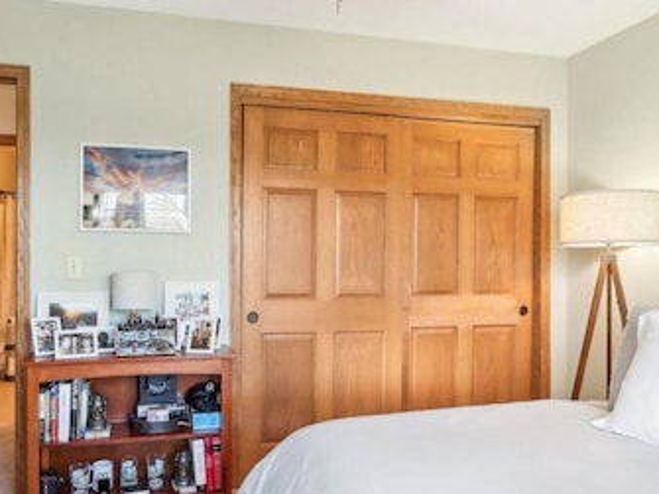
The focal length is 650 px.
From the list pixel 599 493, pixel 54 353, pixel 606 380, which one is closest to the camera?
pixel 599 493

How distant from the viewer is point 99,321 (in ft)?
10.0

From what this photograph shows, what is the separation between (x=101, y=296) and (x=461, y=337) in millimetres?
1947

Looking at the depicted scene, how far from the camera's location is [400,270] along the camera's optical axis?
11.6ft

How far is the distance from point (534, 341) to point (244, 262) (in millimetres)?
1766

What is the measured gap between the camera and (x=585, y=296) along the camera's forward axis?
3655mm

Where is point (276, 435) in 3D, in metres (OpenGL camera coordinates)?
(-0.28, -0.99, -3.35)

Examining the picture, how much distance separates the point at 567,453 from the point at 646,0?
7.41 feet

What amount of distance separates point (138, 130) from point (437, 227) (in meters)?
1.67

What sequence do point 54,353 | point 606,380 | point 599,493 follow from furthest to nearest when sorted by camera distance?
point 606,380, point 54,353, point 599,493

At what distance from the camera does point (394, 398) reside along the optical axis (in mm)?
3531

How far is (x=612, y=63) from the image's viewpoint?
11.3 feet

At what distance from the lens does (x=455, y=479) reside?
151 centimetres

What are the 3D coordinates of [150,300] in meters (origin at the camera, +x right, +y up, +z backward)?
(-0.81, -0.24, -2.91)

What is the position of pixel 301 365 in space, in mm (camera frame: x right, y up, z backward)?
(-145, -624, -3385)

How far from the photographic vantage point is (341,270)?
346cm

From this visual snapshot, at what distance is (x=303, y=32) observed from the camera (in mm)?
3380

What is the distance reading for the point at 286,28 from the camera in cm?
335

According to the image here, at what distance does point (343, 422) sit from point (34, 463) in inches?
55.4

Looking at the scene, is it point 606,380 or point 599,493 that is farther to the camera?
point 606,380

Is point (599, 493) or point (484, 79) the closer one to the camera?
point (599, 493)

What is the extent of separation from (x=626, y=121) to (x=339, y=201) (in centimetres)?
153
